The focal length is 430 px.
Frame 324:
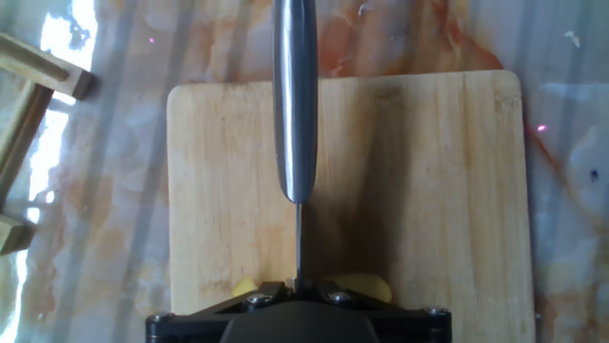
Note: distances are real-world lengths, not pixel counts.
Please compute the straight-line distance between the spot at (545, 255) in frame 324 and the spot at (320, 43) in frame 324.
~21.5 cm
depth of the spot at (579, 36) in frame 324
Close to 30.4 cm.
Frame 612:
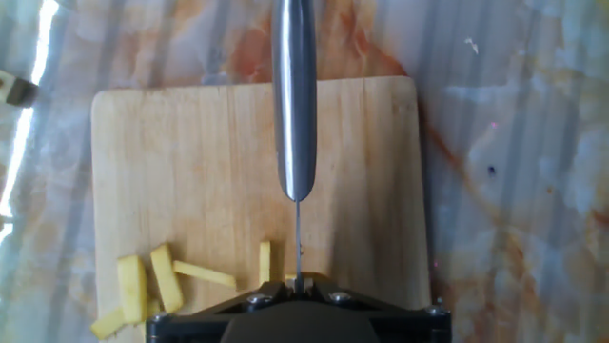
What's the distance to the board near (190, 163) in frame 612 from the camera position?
Depth: 30.8 cm.
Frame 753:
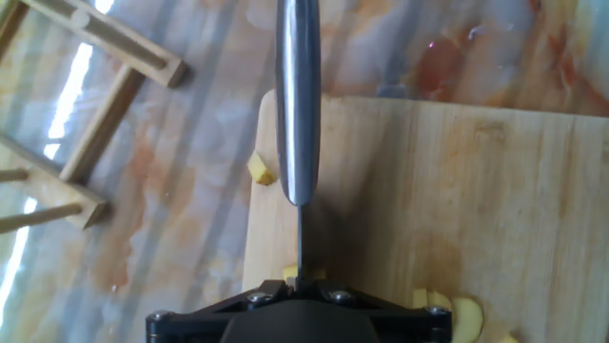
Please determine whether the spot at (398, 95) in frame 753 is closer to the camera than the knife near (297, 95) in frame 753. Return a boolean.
False
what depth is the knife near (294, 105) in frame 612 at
Estimated at 15.3 cm.
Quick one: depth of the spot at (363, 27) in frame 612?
It's 33.2 cm away.
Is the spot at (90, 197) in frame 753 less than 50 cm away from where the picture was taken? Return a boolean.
True
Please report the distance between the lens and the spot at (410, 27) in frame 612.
About 33.2 cm.
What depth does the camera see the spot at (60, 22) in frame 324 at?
It's about 29.7 cm away.
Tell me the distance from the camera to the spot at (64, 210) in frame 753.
It's roughly 27.2 cm from the lens.
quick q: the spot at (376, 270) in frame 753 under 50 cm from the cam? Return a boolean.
True
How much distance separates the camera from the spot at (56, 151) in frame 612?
Maybe 32.5 cm.
